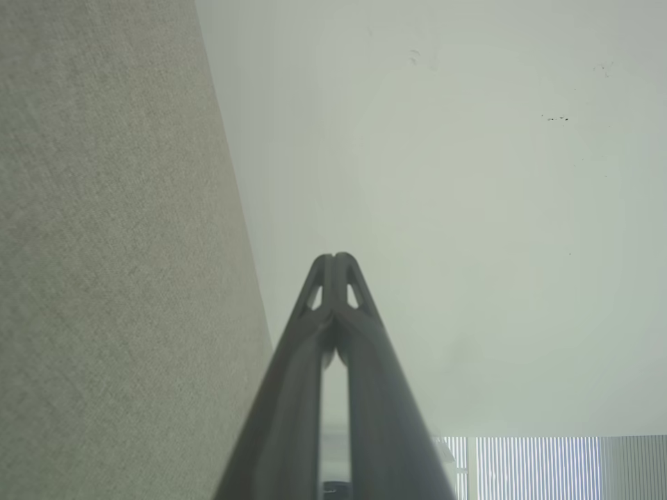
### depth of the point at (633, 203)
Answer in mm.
524

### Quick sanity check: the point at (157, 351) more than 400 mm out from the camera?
no

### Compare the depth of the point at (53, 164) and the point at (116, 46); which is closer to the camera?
point at (53, 164)

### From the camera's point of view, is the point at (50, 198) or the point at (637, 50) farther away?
point at (637, 50)

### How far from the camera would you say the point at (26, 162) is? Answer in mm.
142

